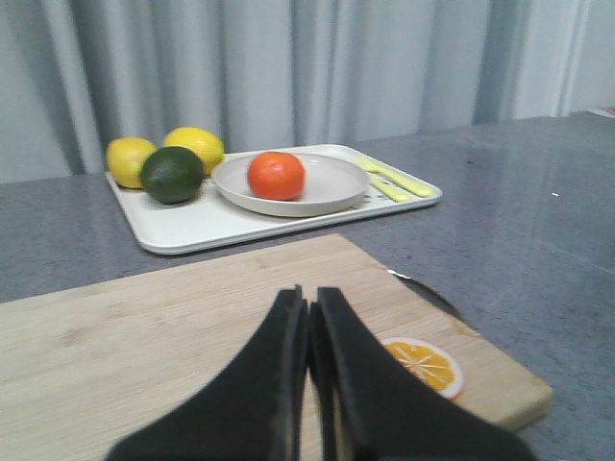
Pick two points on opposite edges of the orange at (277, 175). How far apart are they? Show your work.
Physical size ≈ 6.8 cm
Opposite edges: (247, 172), (304, 178)
Apparent size = √((304 - 247)² + (178 - 172)²) = 57 px
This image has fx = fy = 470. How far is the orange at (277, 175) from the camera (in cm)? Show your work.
Distance from the camera = focal length · physical size / apparent size = 470 · 6.8 / 57 = 56.1 cm
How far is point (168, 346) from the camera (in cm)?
31.0
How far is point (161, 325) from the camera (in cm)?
33.0
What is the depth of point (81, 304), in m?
0.346
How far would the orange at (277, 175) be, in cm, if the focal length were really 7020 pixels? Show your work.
Distance from the camera = focal length · physical size / apparent size = 7020 · 6.8 / 57 = 837.5 cm
